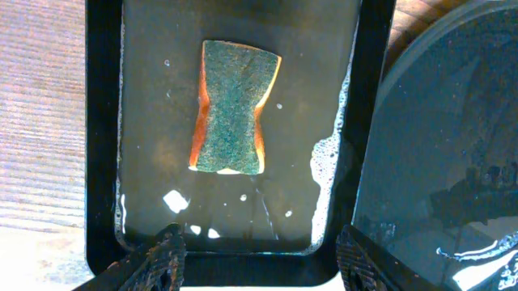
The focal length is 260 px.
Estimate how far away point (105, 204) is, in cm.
18.8
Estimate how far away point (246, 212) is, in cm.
22.2
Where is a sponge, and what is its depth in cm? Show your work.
Pixel: (239, 67)
Edges: (228, 173), (242, 45)
Apparent span = sqrt((242 - 228)^2 + (173 - 45)^2) = 129 px
Actual span ≈ 8.9 cm
Distance = focal length * actual span / apparent span = 260 * 8.9 / 129 = 17.9 cm
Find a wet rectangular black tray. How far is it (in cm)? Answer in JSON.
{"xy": [213, 269], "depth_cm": 20.6}
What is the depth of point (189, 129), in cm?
20.1
